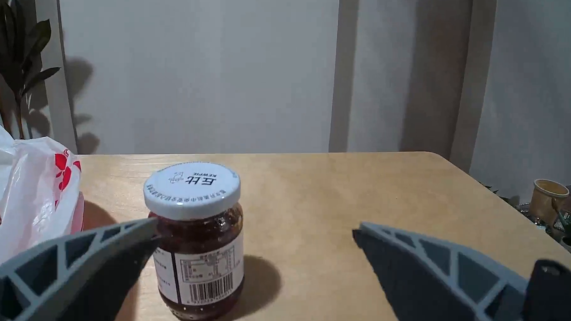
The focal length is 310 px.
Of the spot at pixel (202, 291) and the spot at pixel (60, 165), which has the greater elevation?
The spot at pixel (60, 165).
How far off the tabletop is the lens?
Approximately 17.7 cm.
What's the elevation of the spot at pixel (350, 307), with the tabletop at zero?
Approximately 0.0 cm.
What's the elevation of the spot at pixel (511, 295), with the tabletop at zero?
Approximately 12.3 cm.
